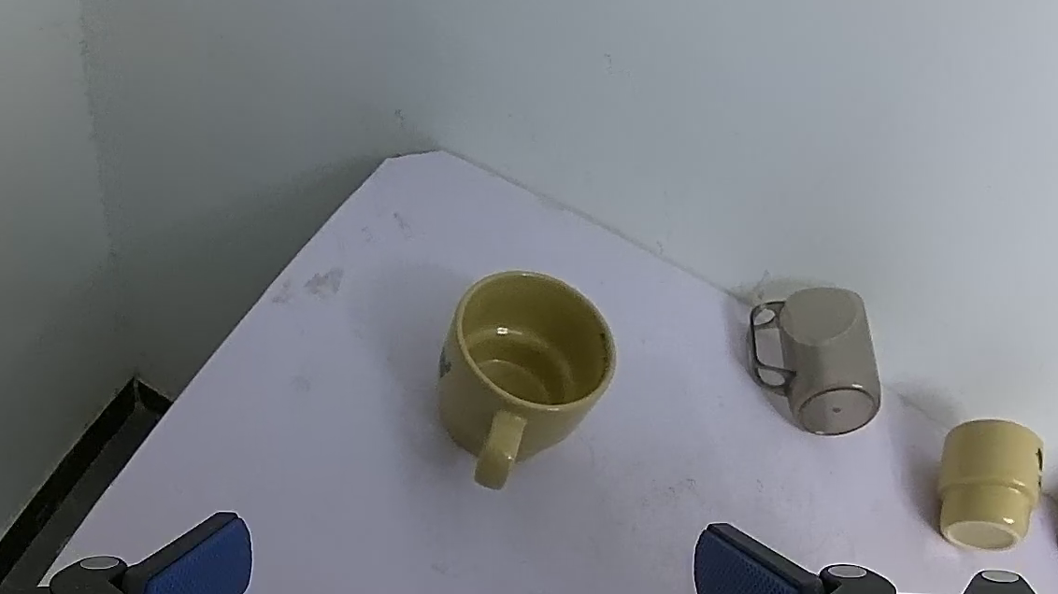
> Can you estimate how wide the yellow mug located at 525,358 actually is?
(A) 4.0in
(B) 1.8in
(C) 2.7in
A
